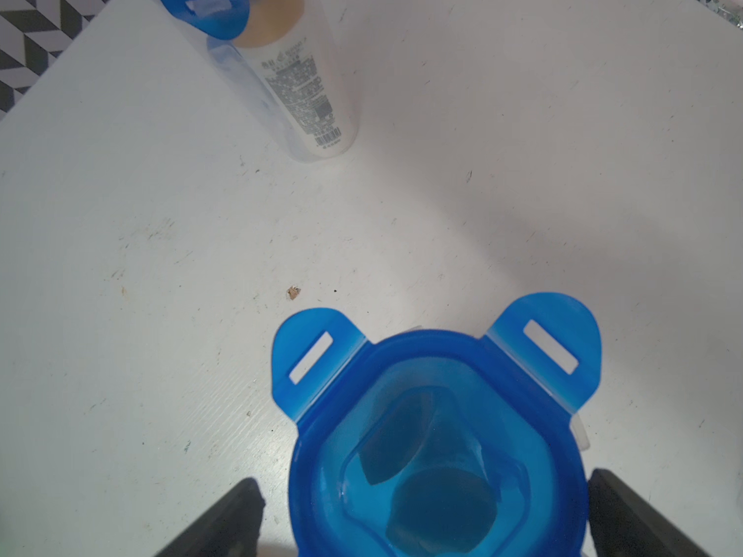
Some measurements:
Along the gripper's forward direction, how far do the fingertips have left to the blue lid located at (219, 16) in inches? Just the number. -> 4.7
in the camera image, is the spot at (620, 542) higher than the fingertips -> no
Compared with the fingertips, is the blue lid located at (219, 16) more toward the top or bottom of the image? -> top
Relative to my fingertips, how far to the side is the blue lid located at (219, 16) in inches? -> left: 3.3
